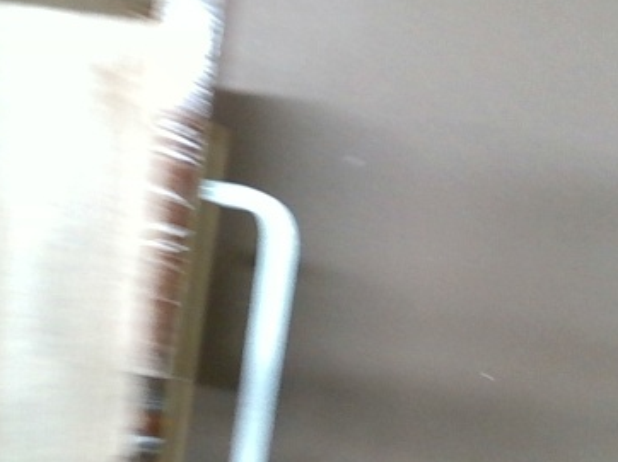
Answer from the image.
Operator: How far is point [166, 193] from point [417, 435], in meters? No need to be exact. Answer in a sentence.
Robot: The vector from point [166, 193] to point [417, 435] has a length of 0.25 meters.
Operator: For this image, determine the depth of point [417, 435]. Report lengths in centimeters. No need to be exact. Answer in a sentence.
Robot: From the viewpoint of this photo, point [417, 435] is 38 centimeters away.
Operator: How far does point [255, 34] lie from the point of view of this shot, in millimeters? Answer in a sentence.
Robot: The depth of point [255, 34] is 368 millimeters.
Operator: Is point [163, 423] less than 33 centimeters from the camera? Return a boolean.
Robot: True
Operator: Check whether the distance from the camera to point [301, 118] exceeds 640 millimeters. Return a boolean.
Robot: False
